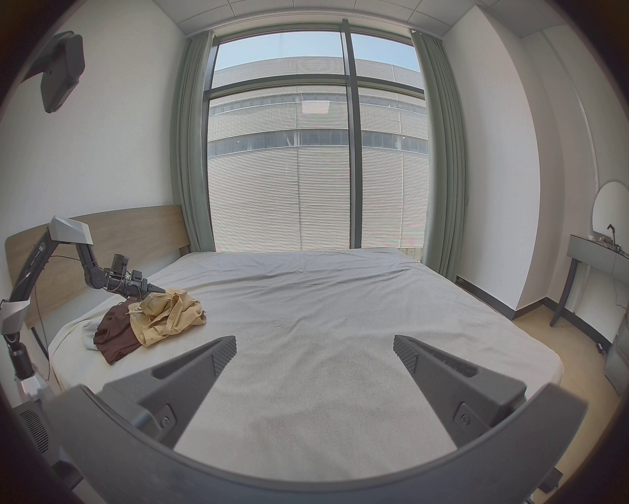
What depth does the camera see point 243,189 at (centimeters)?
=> around 148.0 cm
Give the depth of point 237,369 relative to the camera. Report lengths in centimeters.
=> around 36.3 cm
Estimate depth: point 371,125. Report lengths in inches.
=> around 50.2 in
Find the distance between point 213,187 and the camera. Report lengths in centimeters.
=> around 145.5 cm
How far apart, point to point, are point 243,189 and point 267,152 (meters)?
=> around 0.409 m
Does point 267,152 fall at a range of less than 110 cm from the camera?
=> no
